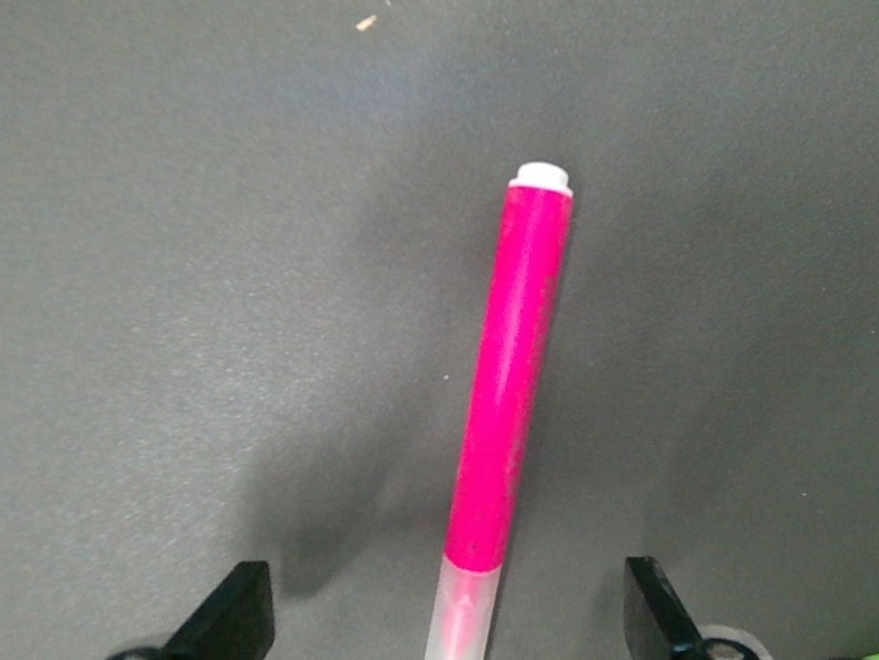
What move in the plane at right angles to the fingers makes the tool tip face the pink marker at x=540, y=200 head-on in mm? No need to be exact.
22 to the right, 103 up
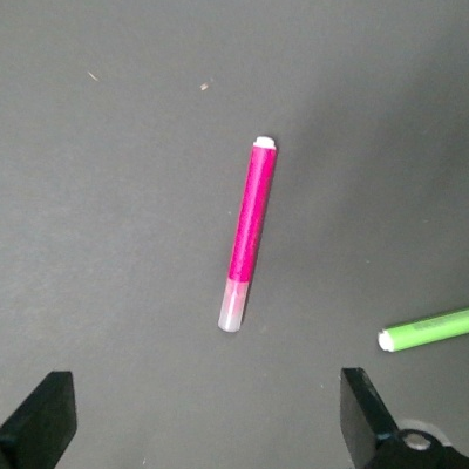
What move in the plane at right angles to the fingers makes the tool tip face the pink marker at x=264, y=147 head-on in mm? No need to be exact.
28 to the right, 103 up
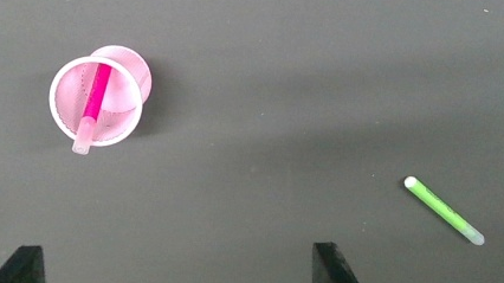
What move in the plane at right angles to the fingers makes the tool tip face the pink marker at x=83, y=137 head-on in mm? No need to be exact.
112 to the left, 2 up
